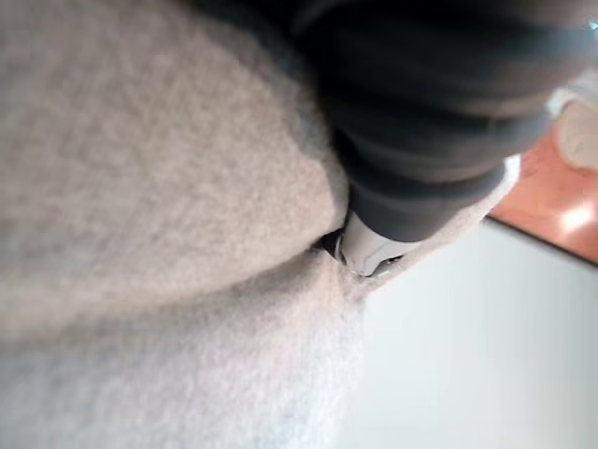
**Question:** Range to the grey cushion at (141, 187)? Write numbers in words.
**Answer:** Five centimetres.

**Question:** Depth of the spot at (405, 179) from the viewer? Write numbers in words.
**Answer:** Seven centimetres.

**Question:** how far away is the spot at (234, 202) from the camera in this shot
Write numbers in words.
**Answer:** Seven centimetres.

